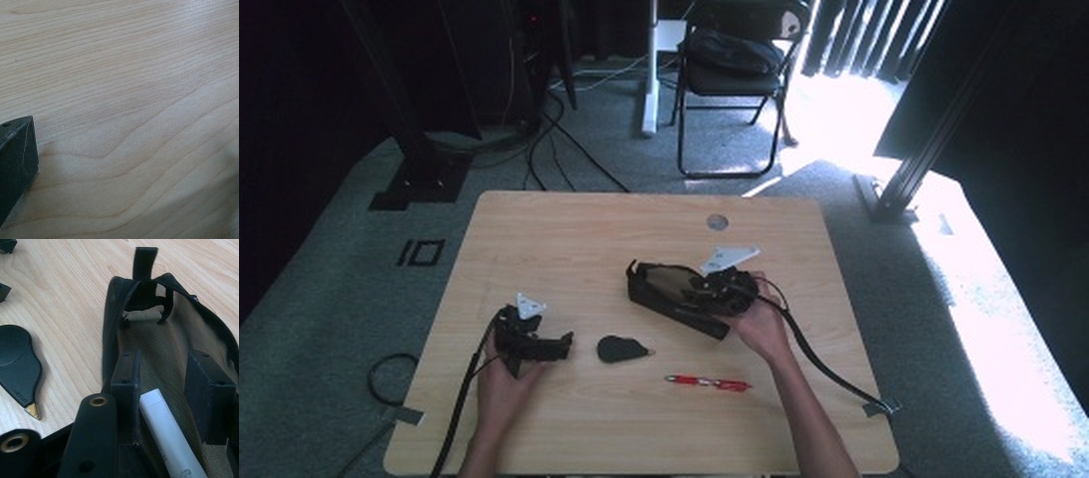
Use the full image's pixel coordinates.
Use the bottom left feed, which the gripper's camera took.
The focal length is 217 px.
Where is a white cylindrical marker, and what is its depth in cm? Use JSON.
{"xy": [170, 434], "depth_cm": 15.9}
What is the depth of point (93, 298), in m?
0.259
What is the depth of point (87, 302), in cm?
25.5
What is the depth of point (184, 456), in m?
0.151
